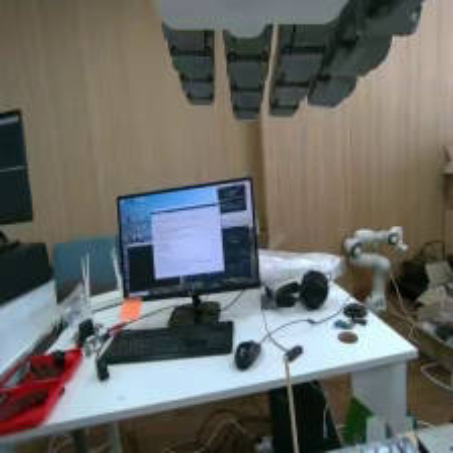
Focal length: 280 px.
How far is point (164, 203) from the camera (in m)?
1.091
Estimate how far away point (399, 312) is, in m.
2.611
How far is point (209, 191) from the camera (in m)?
1.079
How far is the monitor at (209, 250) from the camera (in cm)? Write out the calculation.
True size ≈ 52.5 cm
Edges: (123, 258), (256, 247)
Size in the image = √((256 - 123)² + (258 - 247)²) = 133 px
Depth = focal length × true size / size in the image = 280 × 52.5 / 133 = 110.5 cm
